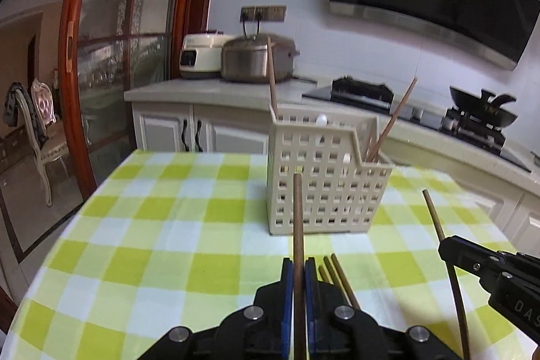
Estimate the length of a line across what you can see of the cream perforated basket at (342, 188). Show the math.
Physical size ≈ 16.0 cm
Opposite edges: (327, 232), (332, 111)
Size in pixels = √((332 - 327)² + (232 - 111)²) = 121 px
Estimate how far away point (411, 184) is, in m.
0.486
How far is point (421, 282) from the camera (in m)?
0.265
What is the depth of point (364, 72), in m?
0.991
